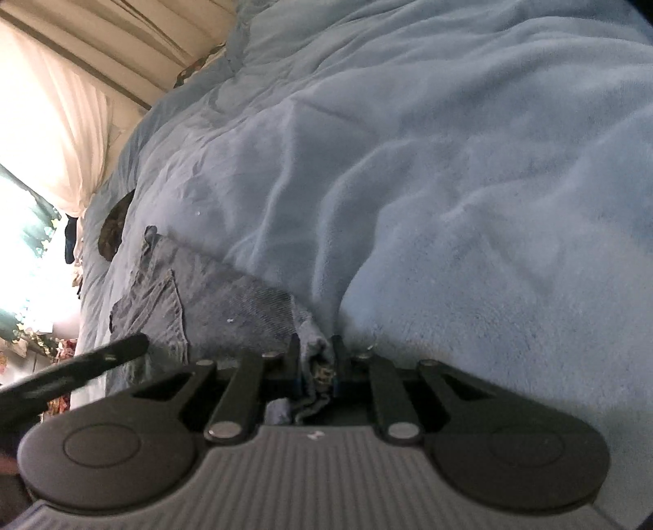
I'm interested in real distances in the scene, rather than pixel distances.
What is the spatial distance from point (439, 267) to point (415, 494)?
0.107m

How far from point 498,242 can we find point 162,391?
0.463 ft

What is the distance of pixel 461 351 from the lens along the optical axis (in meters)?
0.111

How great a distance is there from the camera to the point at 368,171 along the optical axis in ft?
0.600

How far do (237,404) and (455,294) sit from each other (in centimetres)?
9.9

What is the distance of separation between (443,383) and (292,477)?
4.7cm

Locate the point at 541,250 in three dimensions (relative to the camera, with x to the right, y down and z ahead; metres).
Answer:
(0.094, -0.010, 0.106)

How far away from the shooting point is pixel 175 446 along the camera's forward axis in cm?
4.8

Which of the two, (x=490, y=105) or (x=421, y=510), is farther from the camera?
(x=490, y=105)

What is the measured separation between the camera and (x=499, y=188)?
132 millimetres

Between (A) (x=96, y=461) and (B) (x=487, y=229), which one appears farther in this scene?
(B) (x=487, y=229)

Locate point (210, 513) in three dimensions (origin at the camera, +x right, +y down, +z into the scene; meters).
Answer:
(-0.018, 0.038, 0.035)

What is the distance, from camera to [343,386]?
91 millimetres

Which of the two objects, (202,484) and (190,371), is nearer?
(202,484)

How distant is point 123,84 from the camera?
45.31 inches

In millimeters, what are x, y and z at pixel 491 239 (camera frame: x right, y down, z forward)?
(77, -16, 123)

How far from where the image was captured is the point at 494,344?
103mm

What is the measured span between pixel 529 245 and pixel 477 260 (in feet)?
0.086

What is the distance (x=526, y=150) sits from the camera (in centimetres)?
12.9

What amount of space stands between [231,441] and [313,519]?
2.4 cm

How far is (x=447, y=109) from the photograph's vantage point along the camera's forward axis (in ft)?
0.561

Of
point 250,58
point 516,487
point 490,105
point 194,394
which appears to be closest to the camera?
point 516,487

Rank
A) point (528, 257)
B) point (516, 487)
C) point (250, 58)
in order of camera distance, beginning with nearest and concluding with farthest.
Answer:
point (516, 487) < point (528, 257) < point (250, 58)
